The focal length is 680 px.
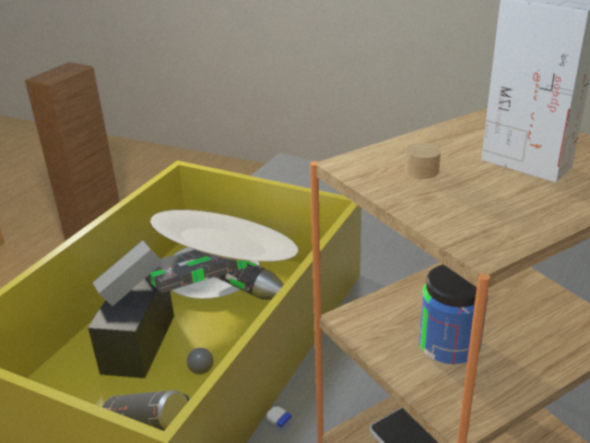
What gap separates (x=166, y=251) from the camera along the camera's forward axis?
55.05 inches

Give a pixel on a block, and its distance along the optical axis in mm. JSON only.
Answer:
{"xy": [127, 273], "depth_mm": 1097}

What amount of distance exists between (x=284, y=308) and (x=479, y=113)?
39.5cm

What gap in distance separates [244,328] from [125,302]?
0.21 metres

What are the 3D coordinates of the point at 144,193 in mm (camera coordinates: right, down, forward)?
(-282, -53, 1291)

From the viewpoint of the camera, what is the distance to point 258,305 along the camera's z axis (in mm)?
1250

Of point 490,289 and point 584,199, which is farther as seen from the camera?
point 490,289

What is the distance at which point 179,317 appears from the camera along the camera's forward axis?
4.034 feet

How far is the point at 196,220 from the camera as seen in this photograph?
125.0 cm

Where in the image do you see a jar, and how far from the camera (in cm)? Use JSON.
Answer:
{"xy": [447, 316], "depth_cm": 73.9}

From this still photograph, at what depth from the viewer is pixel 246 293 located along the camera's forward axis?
1.28m

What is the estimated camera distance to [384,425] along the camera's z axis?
0.97 meters

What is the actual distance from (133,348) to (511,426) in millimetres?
596

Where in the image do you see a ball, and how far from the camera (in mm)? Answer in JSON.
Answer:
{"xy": [200, 361], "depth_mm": 1080}

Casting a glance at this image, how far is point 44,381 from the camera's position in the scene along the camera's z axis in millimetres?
1105

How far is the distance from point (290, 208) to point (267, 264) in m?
0.13

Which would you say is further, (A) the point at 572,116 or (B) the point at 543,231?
(A) the point at 572,116

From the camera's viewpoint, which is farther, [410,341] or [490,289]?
[490,289]

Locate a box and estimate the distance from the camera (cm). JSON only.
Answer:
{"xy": [540, 84], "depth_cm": 65.9}

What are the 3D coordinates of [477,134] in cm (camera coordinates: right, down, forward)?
(21.5, -10.2, 79.8)

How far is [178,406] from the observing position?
90.7 centimetres
